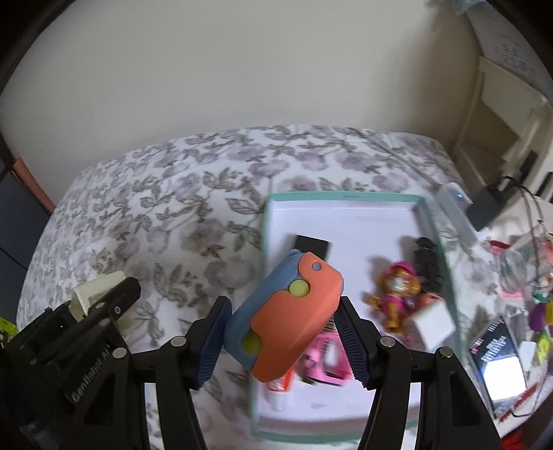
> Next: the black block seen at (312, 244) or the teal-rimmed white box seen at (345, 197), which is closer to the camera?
the black block
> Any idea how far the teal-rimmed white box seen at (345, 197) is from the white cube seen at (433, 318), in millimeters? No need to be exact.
194 millimetres
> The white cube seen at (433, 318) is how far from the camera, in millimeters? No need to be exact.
159 millimetres
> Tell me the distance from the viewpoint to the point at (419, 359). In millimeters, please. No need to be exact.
63 millimetres
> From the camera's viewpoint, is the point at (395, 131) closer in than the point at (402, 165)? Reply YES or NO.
NO
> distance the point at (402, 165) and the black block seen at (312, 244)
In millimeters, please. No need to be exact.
267 millimetres
